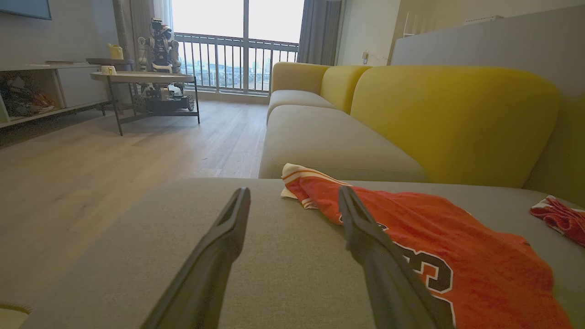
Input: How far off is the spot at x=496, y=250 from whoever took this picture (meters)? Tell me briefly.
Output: The spot at x=496, y=250 lies at roughly 0.291 metres from the camera.
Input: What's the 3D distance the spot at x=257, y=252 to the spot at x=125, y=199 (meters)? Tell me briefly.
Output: As the crow flies, the spot at x=257, y=252 to the spot at x=125, y=199 is 1.045 metres.
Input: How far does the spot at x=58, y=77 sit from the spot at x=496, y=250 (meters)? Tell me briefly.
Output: From the spot at x=496, y=250 to the spot at x=58, y=77 it is 2.746 metres.
